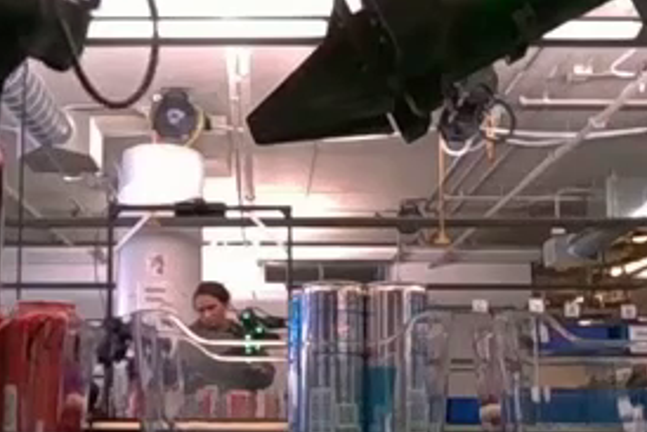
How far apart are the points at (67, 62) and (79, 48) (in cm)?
3.3
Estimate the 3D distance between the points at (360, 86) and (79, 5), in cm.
24.0
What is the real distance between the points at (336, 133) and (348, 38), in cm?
5.7
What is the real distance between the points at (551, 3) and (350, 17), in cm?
9.8
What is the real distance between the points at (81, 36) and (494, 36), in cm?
27.9
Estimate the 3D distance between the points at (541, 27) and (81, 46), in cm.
29.7
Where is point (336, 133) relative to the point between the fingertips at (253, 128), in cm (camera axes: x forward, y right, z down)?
0.6, 4.5, 0.1
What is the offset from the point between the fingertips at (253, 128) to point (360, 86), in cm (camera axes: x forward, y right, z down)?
-3.8, 5.2, -1.1
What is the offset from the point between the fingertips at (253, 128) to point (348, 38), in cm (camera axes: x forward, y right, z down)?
-3.9, 4.6, -3.4
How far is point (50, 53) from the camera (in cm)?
53.9
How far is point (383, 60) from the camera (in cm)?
36.3
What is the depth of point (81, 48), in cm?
52.0
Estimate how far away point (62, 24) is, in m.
0.511
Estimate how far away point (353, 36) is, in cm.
36.4
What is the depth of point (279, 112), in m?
0.399
